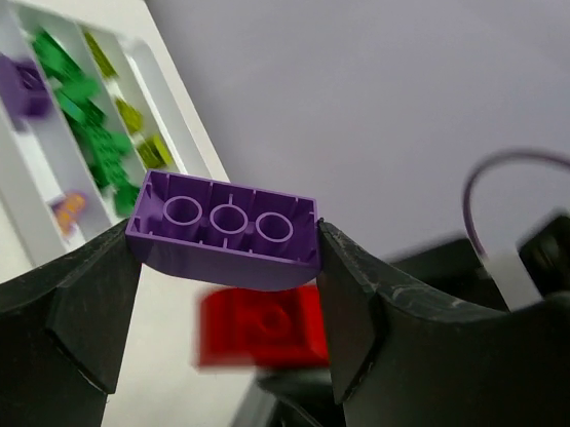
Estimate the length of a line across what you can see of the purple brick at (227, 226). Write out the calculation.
True size ~ 3.5 cm
Opposite edges: (217, 282), (235, 185)
Size in the image = sqrt((235 - 217)**2 + (282 - 185)**2) = 99 px
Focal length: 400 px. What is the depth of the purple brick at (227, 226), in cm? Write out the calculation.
Distance from the camera = focal length * true size / size in the image = 400 * 3.5 / 99 = 14.1 cm
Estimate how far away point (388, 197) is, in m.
0.761
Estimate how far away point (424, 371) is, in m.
0.059
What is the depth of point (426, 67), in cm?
70.6
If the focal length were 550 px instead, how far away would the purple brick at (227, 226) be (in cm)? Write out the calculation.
Distance from the camera = focal length * true size / size in the image = 550 * 3.5 / 99 = 19.4 cm
